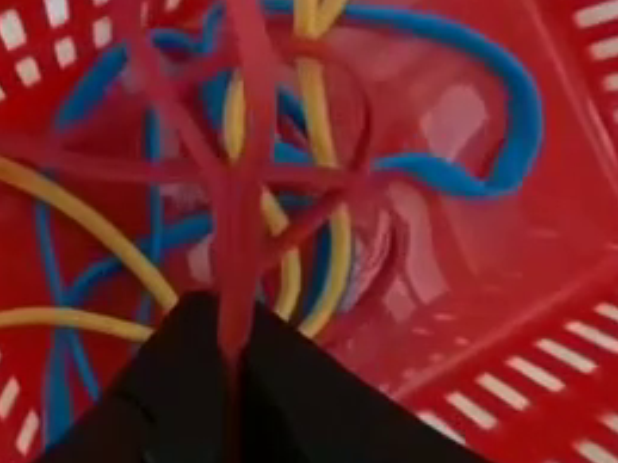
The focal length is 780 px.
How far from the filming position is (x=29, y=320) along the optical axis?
129 mm

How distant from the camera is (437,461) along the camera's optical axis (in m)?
0.07

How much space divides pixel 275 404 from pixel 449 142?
10.1 centimetres

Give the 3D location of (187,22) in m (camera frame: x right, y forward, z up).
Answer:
(-0.022, 0.139, 0.038)

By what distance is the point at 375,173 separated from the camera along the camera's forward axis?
0.16m

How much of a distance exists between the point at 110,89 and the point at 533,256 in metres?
0.09

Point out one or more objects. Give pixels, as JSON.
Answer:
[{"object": "red rubber band", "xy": [192, 15]}]

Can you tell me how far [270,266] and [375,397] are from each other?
71mm

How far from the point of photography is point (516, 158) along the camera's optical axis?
16.8 cm

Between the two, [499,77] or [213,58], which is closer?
[213,58]

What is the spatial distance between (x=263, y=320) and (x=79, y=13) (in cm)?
5.3

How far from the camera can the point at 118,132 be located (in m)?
0.14

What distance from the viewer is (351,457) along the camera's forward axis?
6.4 cm

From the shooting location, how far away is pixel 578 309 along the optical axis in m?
0.17

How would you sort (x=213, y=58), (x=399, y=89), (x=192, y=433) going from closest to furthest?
(x=192, y=433) < (x=213, y=58) < (x=399, y=89)

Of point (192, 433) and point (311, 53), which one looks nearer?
point (192, 433)

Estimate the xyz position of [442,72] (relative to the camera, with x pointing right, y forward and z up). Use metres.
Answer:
(0.026, 0.162, 0.032)

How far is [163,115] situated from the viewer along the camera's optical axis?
0.14m
